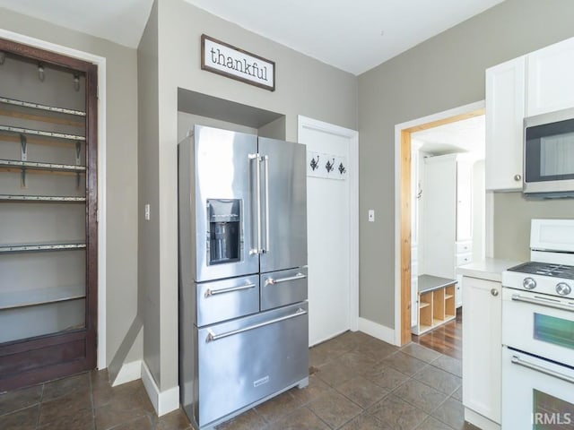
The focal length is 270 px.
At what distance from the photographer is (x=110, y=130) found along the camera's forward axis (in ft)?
7.82

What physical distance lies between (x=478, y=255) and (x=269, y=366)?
4190 millimetres

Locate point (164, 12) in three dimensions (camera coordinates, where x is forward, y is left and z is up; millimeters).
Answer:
(1879, 850, 1404)

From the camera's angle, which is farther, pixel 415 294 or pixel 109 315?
pixel 415 294

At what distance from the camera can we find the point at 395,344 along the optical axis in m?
2.80

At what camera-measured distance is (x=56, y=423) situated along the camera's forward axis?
1.78 m

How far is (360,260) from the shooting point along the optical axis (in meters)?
3.16

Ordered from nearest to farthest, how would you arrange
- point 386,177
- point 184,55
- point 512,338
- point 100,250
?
point 512,338, point 184,55, point 100,250, point 386,177

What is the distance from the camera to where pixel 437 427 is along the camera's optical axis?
1.73m

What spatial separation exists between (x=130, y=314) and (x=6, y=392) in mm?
925

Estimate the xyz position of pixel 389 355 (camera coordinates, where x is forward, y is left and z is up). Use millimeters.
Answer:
(2625, -996, -1362)

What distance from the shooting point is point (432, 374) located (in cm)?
230

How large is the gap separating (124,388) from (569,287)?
299cm

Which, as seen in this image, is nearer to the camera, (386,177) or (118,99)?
(118,99)

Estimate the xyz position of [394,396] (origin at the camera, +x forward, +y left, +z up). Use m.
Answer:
(2.03, -0.80, -1.36)

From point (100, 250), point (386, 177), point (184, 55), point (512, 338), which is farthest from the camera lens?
point (386, 177)

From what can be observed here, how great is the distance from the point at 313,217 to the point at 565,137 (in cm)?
190

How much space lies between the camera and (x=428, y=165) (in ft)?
13.9

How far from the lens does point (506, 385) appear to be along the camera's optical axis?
59.6 inches

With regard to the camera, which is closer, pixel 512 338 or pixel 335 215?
pixel 512 338

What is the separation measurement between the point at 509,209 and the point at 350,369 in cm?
183

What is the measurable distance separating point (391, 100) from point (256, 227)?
2.06m

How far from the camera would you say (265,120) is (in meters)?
2.69
